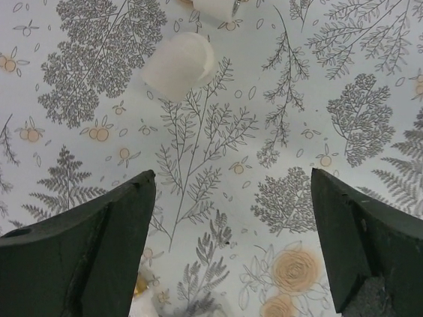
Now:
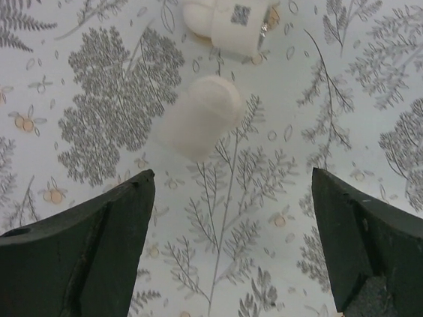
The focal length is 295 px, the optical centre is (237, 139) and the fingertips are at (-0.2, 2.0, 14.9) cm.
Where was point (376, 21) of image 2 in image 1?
[333, 5]
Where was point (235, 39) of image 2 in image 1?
[213, 3]
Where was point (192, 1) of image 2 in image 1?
out of view
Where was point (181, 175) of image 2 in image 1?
[154, 123]
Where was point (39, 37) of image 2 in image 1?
out of view
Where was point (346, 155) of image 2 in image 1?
[299, 116]
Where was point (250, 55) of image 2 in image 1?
[226, 20]
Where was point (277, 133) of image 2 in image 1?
[242, 91]
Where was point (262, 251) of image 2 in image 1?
[221, 195]
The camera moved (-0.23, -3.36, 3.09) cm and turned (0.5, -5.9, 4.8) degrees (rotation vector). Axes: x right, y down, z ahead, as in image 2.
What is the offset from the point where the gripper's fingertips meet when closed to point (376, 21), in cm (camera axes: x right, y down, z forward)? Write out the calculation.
In image 1: (333, 5)
Lens distortion: small
With the camera's turn undone = (333, 5) rotated by (-0.5, 5.9, -4.8) degrees = (355, -6)
Shift in y = -6 − 21 = -27 px
Pixels from centre = -6 − 139 = -145 px
Depth = (focal length × move down − pixels from centre × move ahead) ÷ shift = (295 × (-3.36) − (-145) × 3.09) ÷ (-27) = (-991.2 − (-448.05)) ÷ (-27) = -543.15 ÷ (-27) = 20.1 cm
Right of the camera ≈ 9.6 cm
Down from the camera ≈ -8.2 cm
From the fingertips = (right, down, depth) − fingertips = (9.6, -8.2, 20.1) − (-0.2, 2.0, 14.9) = (9.8, -10.2, 5.2) cm
Between the fingers? no
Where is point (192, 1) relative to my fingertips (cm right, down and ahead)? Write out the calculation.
In image 1: out of view, so can't triangulate
Depth by eye ≈ 17.8 cm
Right of the camera = (x − centre x) × depth ÷ focal length = (192 − 237) × 17.8 ÷ 295 = -2.7 cm
Down from the camera = (y − centre y) × depth ÷ focal length = (1 − 139) × 17.8 ÷ 295 = -8.3 cm
From the fingertips = (right, down, depth) − fingertips = (-2.7, -8.3, 17.8) − (-0.2, 2.0, 14.9) = (-2.5, -10.3, 2.9) cm
Between the fingers? no
